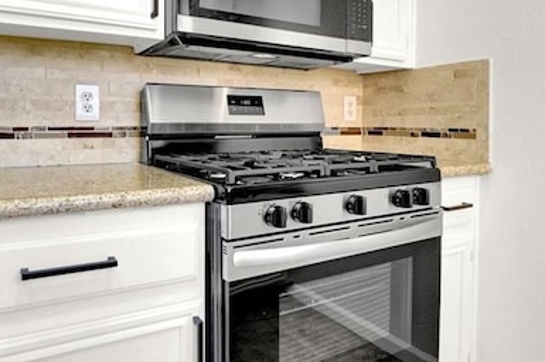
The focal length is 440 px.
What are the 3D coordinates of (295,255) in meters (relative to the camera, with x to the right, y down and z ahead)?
(0.06, 0.19, 1.19)

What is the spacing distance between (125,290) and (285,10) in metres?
1.06

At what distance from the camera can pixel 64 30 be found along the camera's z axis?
125 centimetres

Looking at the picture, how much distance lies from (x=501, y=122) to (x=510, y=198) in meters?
0.30

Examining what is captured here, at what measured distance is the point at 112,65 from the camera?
5.14 feet

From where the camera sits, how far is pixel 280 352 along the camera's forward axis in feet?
4.02

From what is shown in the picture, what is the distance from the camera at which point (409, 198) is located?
56.6 inches

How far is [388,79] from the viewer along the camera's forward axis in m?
2.16

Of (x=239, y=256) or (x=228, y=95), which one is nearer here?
(x=239, y=256)

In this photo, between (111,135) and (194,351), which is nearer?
(194,351)

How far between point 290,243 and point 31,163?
94 cm

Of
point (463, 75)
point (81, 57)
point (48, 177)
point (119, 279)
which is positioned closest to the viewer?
point (119, 279)

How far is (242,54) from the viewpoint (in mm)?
1609

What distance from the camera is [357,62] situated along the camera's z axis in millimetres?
1906

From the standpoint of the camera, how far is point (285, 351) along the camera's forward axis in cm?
124

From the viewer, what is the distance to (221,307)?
3.67 ft

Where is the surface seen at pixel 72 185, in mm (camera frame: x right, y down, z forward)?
(-494, 10, 1073)

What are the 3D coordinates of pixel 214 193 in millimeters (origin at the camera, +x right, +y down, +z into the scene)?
(-146, 27, 1097)

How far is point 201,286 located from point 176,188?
0.27m

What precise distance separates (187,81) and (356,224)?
2.94 feet

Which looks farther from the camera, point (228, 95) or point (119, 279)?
point (228, 95)

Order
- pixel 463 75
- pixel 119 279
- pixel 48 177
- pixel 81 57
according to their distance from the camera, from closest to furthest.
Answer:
pixel 119 279 → pixel 48 177 → pixel 81 57 → pixel 463 75

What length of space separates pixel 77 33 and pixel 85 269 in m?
0.76
